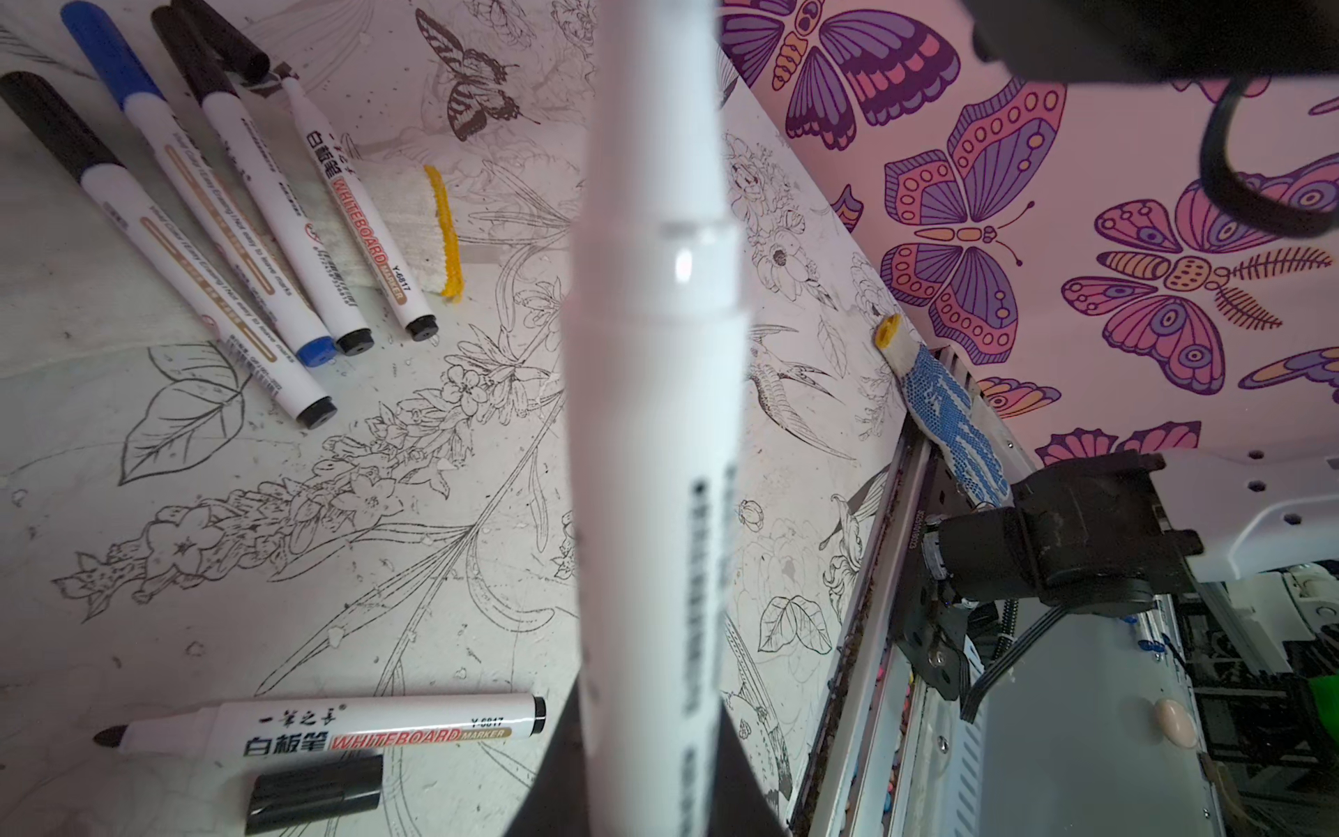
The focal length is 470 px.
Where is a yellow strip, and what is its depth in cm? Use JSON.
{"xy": [453, 289], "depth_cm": 23.0}
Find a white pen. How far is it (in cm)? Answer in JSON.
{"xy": [137, 94], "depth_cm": 16.7}
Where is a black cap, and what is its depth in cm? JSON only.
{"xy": [337, 789], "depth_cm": 14.6}
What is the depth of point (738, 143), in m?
0.471
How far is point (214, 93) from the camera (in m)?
0.180
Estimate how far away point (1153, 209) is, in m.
0.448
